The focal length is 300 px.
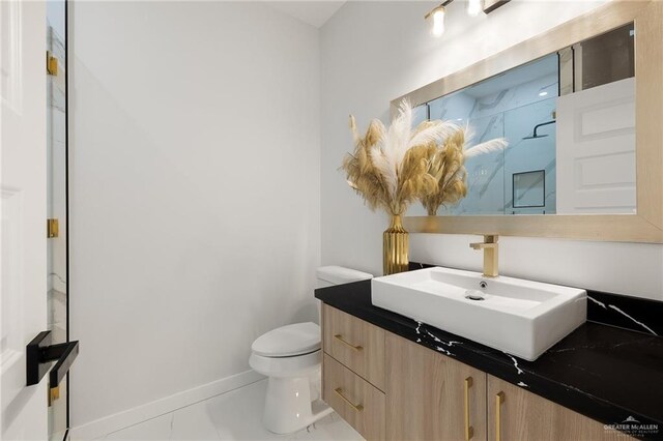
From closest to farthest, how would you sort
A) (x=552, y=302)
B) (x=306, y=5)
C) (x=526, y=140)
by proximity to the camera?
(x=552, y=302) < (x=526, y=140) < (x=306, y=5)

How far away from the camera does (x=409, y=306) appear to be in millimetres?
946

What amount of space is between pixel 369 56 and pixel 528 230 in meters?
1.34

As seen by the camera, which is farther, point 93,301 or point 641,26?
point 93,301

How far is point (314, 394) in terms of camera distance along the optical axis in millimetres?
1810

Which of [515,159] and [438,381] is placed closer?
[438,381]

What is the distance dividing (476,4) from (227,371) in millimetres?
2297

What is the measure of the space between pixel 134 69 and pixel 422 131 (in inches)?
60.0

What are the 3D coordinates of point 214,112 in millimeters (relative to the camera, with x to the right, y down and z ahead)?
(-714, -663, 1830)

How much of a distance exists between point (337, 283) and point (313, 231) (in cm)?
57

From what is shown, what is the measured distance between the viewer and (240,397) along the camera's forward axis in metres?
1.84

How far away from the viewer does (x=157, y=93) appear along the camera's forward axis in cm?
165

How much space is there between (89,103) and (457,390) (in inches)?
77.1

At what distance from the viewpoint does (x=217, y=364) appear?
6.09 feet

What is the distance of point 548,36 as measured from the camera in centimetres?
104

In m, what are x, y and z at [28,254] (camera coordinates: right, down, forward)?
(-0.53, 0.06, 0.52)

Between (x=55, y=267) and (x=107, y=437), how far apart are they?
35.7 inches

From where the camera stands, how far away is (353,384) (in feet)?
3.62

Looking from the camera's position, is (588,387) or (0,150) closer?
(0,150)

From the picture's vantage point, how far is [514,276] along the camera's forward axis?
1.15m

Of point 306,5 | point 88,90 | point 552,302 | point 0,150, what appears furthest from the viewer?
point 306,5

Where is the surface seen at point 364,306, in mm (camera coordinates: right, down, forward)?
(117, 310, 1071)

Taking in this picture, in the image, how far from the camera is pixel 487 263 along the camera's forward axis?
43.0 inches
